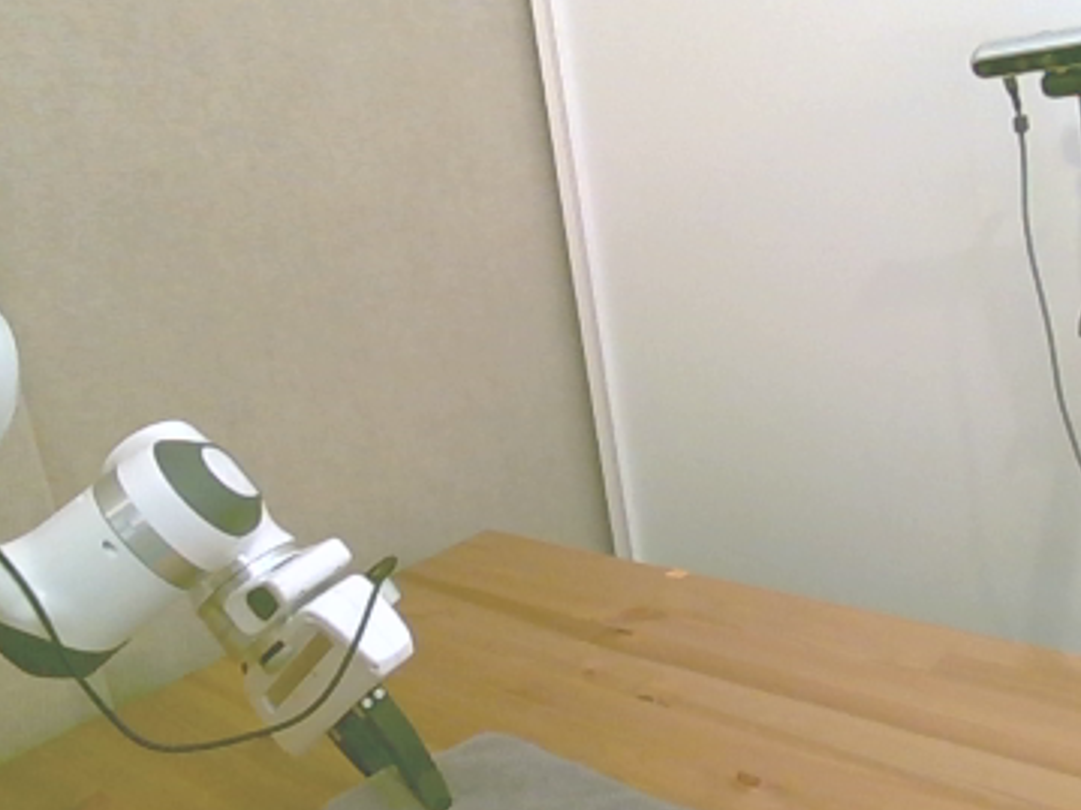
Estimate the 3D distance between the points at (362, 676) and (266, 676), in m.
0.126
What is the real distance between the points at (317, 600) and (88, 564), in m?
0.144
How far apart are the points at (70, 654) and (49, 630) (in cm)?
2.3
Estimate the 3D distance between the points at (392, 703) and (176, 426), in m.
0.259
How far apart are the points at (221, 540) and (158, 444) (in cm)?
7.7
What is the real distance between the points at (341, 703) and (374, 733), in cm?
3.2
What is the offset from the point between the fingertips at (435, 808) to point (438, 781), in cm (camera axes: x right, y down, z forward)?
0.5, -2.4, -1.4
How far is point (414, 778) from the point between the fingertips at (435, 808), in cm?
3.9
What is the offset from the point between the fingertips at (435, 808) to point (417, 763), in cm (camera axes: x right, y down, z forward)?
-0.9, -3.9, -1.9
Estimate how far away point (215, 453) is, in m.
0.821
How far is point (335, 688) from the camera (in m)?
0.849
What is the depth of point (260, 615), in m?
0.834
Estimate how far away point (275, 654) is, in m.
0.858
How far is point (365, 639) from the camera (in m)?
0.807
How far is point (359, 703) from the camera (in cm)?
85.2
